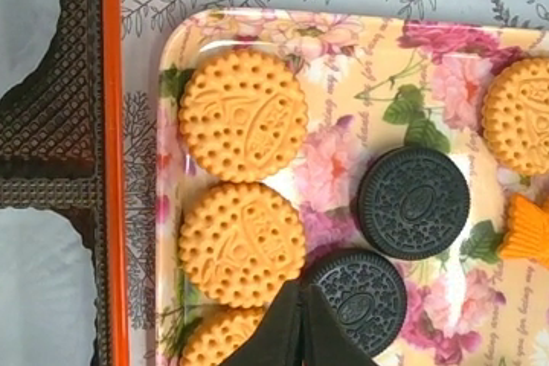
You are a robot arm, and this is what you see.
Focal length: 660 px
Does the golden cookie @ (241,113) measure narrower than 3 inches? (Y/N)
Y.
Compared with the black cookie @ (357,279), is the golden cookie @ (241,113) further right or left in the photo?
Left.
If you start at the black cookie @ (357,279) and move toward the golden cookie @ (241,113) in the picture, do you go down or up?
Up.
